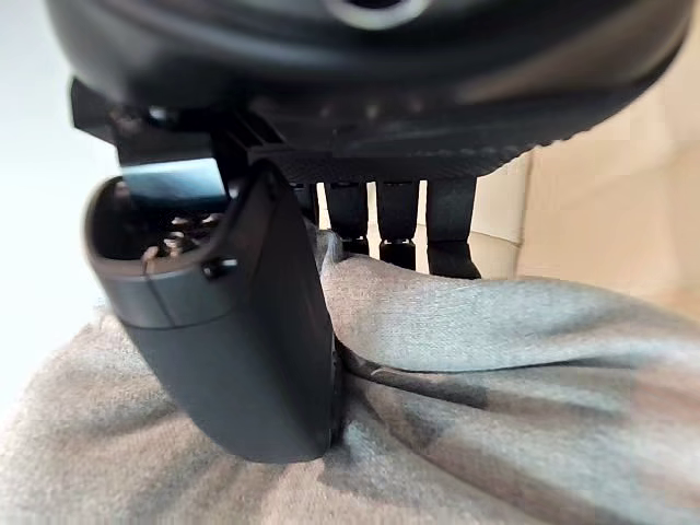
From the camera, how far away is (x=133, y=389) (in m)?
0.091

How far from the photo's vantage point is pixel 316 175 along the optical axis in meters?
0.078

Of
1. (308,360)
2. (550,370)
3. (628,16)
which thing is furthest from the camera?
(550,370)

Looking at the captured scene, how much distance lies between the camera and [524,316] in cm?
8.9

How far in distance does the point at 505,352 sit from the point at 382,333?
34 mm

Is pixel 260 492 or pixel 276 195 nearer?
pixel 276 195

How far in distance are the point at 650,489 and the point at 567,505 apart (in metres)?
0.021

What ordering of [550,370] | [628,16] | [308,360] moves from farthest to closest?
[550,370], [308,360], [628,16]

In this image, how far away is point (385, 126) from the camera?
5.1 centimetres

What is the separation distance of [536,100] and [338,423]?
8.0 centimetres

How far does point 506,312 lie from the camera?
88 mm

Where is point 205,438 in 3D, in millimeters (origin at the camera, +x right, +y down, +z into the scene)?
(-40, 45, 86)

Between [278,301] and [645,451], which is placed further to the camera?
[645,451]

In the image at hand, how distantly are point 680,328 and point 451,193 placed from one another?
77mm

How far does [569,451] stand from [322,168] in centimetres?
9.3

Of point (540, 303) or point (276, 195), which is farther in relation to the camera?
point (540, 303)

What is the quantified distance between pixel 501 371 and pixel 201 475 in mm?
83

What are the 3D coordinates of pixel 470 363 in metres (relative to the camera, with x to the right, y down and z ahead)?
(0.031, 0.026, 0.089)

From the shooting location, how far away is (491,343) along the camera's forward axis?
0.088 meters

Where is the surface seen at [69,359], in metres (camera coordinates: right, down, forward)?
(-0.084, 0.027, 0.095)

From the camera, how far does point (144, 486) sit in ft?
0.265

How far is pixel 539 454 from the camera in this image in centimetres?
8.4

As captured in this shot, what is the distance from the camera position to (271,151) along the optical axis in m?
0.064
